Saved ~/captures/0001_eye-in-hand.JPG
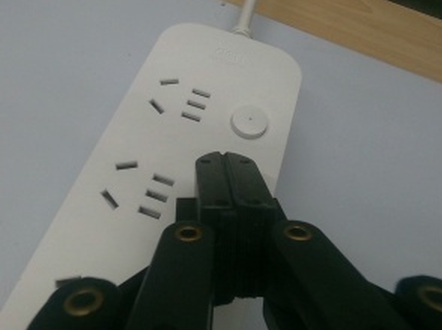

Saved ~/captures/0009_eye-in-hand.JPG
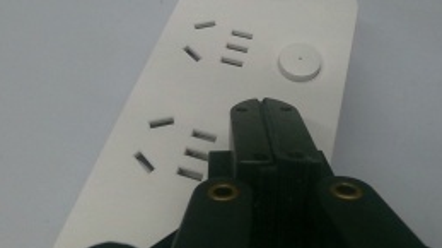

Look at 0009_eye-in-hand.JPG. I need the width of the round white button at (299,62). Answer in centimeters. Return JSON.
{"answer_cm": 1.4}

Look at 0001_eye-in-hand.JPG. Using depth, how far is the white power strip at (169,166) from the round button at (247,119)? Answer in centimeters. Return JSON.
{"answer_cm": 3.6}

